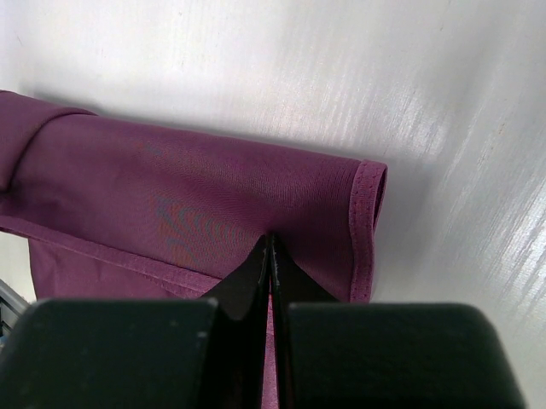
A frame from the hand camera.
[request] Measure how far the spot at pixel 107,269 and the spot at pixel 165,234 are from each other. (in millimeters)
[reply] The direct distance between the spot at pixel 107,269 and the spot at pixel 165,234 works out to 63 mm.
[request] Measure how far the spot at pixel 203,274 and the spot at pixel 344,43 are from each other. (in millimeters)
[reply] The direct distance between the spot at pixel 203,274 and the spot at pixel 344,43 works out to 118 mm.
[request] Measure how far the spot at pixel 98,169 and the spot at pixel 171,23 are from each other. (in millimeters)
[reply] The direct distance between the spot at pixel 98,169 and the spot at pixel 171,23 works out to 83 mm.
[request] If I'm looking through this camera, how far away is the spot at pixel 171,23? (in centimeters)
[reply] The estimated depth of the spot at pixel 171,23 from the camera is 15.5 cm.
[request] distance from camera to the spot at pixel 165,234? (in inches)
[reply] The spot at pixel 165,234 is at a depth of 6.6 in.
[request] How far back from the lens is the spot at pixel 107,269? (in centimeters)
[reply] Looking through the camera, the spot at pixel 107,269 is about 20.1 cm away.
